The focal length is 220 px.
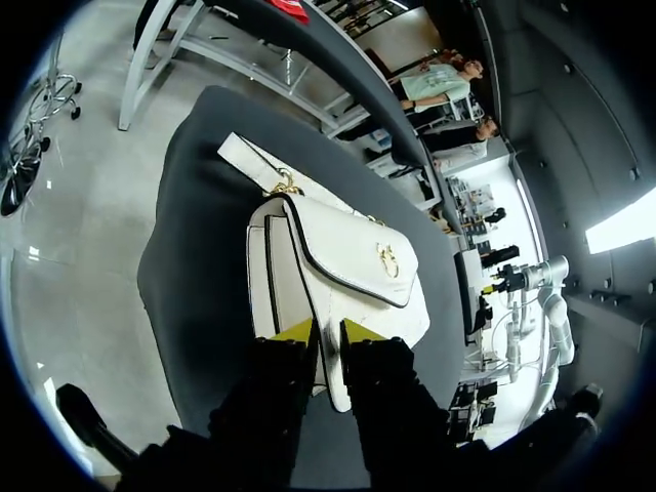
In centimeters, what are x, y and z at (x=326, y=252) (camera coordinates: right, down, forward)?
(-0.1, 0.5, 12.0)

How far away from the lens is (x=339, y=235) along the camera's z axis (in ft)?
0.441

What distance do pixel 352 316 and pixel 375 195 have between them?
0.282m

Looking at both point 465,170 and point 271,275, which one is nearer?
point 271,275

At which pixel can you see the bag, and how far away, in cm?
[349, 257], 13.3 cm

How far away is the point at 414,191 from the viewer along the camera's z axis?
3985mm

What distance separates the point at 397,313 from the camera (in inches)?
6.92

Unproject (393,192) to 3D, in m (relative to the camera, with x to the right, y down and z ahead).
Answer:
(0.144, -0.115, 0.456)

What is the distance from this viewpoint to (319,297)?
0.114 m

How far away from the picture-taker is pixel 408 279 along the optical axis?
181mm

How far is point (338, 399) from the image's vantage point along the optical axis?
0.328ft

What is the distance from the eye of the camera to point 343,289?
0.129m

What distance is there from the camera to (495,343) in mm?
3670

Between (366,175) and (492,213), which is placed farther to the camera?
(492,213)

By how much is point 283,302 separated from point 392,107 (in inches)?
46.75

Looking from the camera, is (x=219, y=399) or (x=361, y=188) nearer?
(x=219, y=399)

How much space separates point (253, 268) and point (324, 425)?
16.3 centimetres

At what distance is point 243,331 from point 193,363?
1.69 inches
